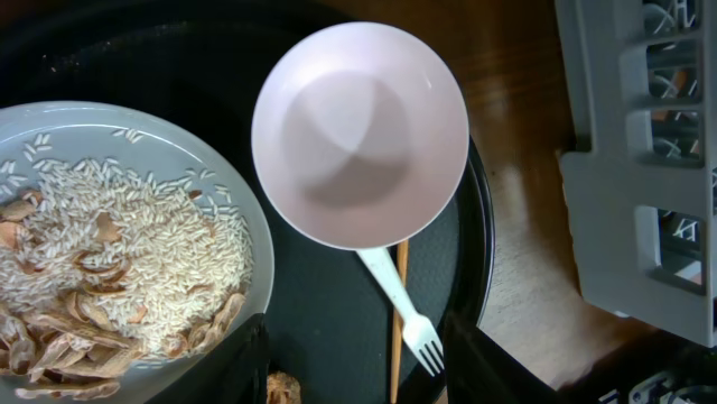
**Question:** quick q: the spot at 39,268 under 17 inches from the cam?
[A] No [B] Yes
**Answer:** B

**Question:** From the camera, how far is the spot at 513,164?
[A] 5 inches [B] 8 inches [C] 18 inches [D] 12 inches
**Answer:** D

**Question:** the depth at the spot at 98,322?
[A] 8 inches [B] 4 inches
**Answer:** A

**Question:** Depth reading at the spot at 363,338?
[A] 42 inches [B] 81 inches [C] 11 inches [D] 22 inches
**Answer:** C

